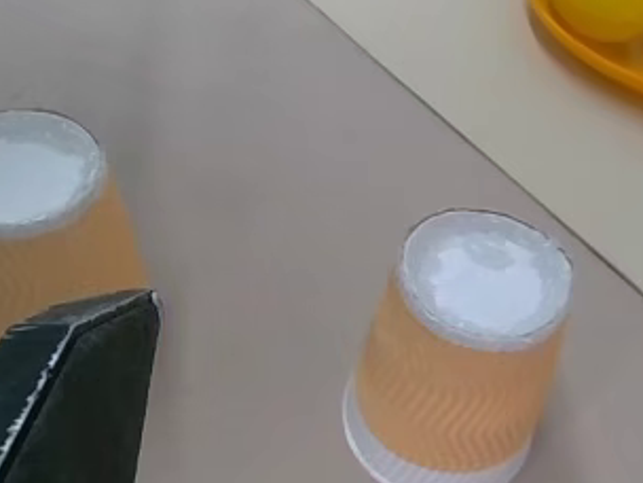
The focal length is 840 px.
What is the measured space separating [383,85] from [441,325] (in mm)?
236

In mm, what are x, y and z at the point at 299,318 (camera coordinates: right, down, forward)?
(-9, 31, 337)

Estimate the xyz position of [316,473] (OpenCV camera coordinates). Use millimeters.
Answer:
(-2, 82, 293)

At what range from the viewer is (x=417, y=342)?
239 millimetres

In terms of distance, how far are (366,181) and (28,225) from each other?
0.612 feet

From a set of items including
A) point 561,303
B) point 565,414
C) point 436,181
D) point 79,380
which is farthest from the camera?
point 436,181

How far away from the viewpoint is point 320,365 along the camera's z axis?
0.322 metres

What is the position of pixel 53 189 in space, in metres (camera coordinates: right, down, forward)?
(-0.078, -0.015, 0.249)

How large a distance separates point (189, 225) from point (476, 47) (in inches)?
8.11

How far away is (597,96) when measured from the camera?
45.2 cm

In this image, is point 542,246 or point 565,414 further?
point 565,414

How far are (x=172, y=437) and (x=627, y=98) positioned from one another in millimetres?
307

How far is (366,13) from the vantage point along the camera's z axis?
48.2 cm

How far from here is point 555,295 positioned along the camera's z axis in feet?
0.787

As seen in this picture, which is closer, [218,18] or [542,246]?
[542,246]

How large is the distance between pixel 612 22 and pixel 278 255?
22.8 centimetres

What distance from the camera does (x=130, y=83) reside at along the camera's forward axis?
42.3cm

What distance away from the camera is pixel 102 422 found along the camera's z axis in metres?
0.079

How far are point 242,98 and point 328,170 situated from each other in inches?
2.51

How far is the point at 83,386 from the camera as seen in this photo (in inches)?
2.92

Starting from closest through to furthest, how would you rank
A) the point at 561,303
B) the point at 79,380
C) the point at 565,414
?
1. the point at 79,380
2. the point at 561,303
3. the point at 565,414

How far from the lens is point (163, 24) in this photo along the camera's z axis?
0.458 m
